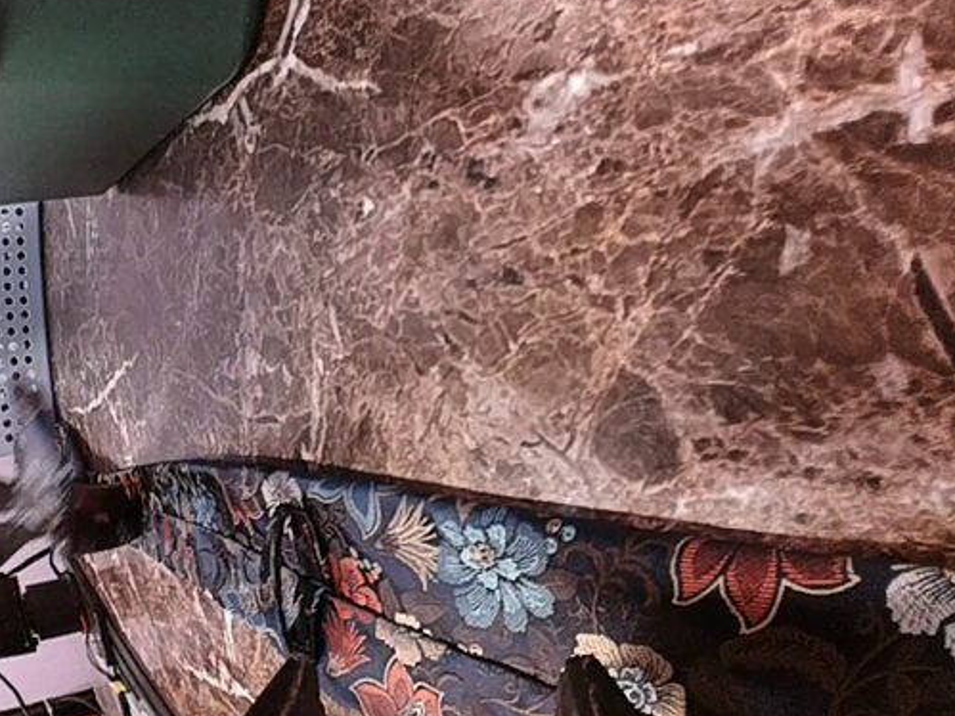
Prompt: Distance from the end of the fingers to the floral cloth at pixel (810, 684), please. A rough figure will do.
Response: 6 cm

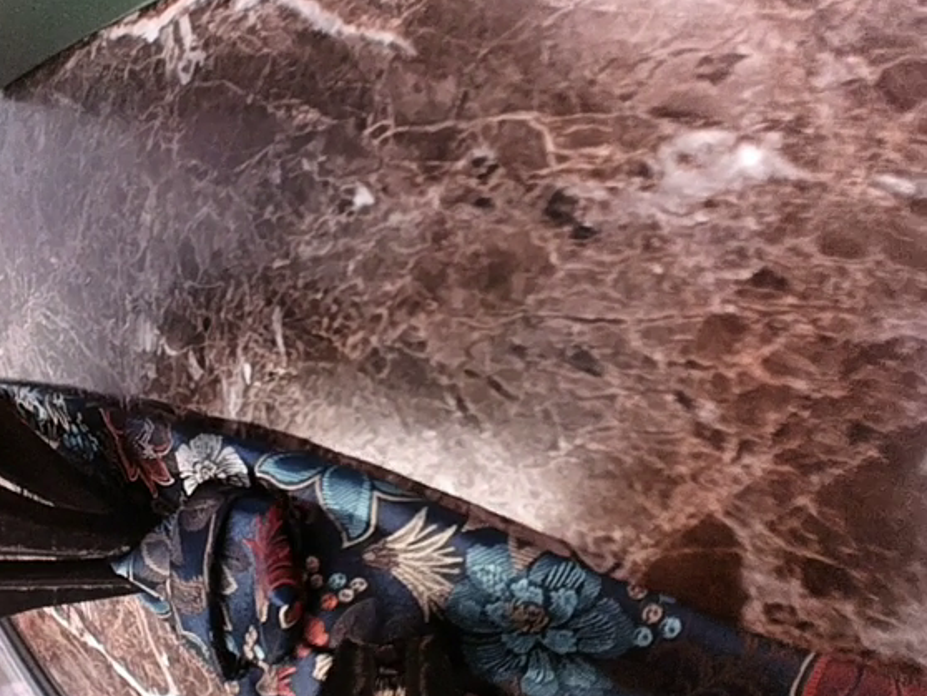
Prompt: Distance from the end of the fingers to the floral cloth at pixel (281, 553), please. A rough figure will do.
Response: 3 cm

